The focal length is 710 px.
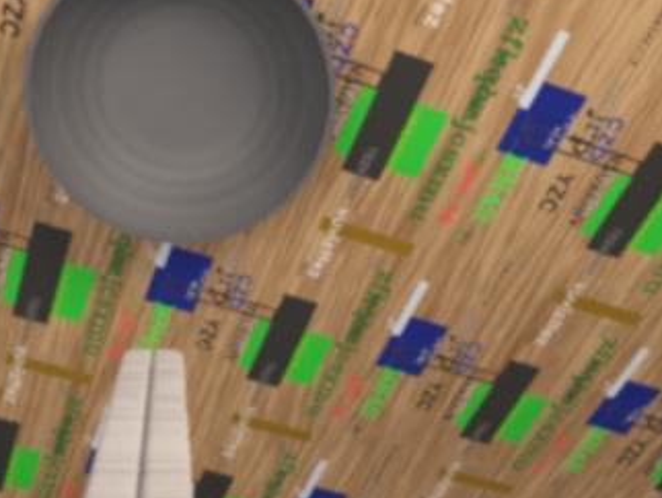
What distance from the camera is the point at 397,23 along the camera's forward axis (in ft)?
1.176

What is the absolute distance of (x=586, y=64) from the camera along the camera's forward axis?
1.261ft

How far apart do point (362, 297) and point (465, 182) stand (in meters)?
0.089

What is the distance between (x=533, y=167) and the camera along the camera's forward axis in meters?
0.408

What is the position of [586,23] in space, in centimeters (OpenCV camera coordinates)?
(12.3, -11.1, 37.4)

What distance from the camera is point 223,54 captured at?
1.138 ft

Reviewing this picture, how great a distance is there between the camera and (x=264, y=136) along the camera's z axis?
36.5 cm

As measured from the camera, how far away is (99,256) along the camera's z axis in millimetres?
394

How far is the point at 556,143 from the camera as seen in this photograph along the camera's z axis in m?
0.403

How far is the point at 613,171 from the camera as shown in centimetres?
41.7

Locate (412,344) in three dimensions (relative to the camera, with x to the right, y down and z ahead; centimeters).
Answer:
(4.8, 5.9, 45.5)

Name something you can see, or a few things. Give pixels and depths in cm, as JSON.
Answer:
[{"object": "bowl", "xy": [179, 89], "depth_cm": 35.2}]
